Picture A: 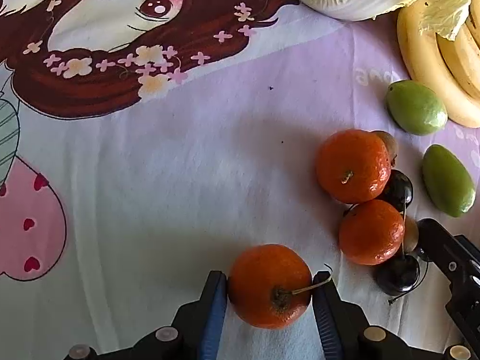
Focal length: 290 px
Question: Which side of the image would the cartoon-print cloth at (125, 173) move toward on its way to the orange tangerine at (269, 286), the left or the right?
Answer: right

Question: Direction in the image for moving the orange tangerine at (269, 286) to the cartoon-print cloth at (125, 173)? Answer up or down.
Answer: up

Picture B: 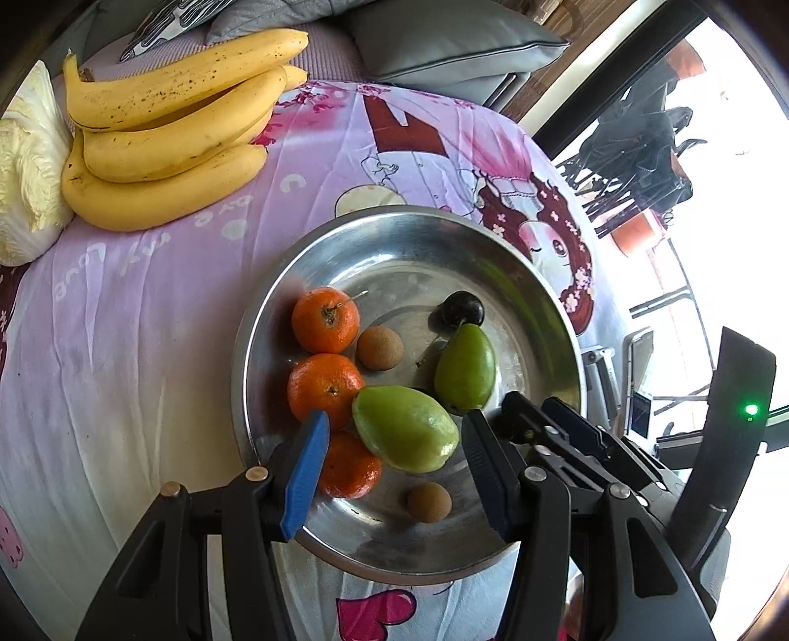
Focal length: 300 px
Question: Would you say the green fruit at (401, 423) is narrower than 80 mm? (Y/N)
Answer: Y

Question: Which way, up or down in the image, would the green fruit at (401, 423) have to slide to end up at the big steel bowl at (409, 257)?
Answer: up

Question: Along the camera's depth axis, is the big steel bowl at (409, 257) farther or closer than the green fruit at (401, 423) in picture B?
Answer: farther

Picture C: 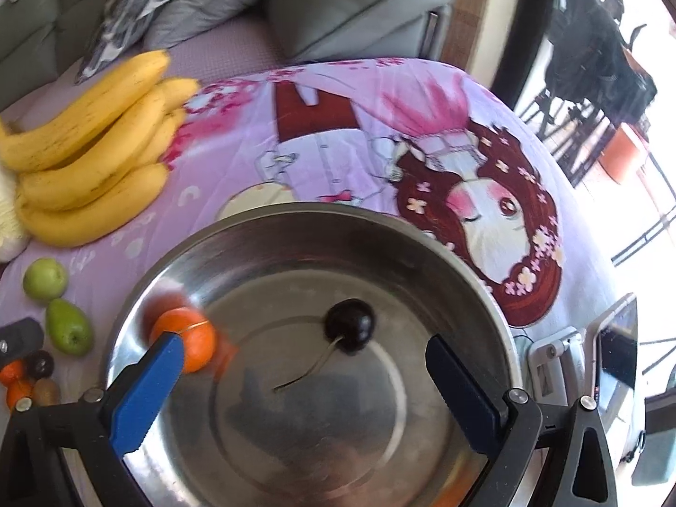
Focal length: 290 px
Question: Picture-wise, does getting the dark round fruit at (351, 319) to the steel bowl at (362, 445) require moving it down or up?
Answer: down

